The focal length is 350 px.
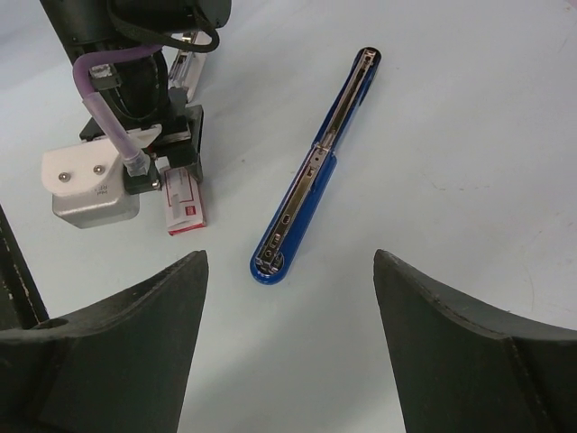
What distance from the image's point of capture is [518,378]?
0.182 feet

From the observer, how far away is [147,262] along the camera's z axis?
1.175ft

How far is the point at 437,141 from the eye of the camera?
1.278 feet

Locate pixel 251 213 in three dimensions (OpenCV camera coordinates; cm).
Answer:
(-4.3, -0.6, 37.1)

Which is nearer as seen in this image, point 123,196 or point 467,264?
point 123,196

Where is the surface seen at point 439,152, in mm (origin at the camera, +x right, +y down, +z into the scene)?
(161, -72, 384)

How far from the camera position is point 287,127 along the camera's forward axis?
1.328 feet

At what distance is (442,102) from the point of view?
408 millimetres

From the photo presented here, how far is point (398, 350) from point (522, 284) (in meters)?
0.280

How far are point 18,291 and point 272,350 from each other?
0.266 meters

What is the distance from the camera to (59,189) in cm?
20.3

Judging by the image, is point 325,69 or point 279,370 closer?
point 279,370

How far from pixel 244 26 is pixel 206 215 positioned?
0.888 ft

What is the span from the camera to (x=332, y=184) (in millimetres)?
377

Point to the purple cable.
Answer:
(85, 74)

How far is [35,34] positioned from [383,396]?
0.618 metres

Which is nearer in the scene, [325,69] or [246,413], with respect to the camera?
[246,413]

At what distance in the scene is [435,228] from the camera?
0.354 m
